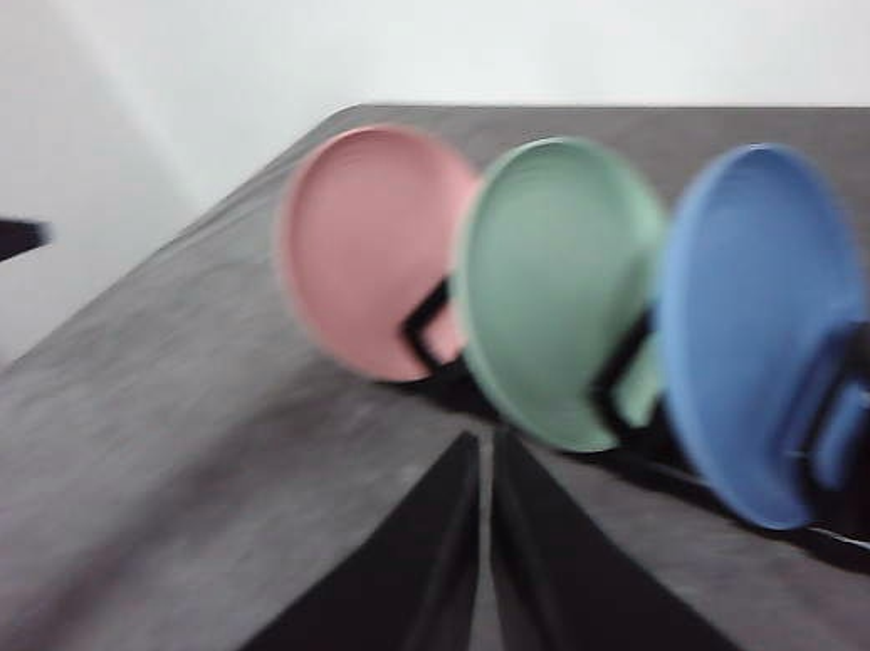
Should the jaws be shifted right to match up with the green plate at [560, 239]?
yes
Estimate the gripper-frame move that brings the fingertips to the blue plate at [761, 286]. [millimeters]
158 to the right, 89 down, 294 forward
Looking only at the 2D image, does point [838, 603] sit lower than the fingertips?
yes
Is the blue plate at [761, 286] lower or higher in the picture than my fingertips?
higher
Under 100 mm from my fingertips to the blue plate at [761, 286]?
no
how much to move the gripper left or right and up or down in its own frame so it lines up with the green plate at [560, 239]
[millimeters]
51 to the right, 85 down
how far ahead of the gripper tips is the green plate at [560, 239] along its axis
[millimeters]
363
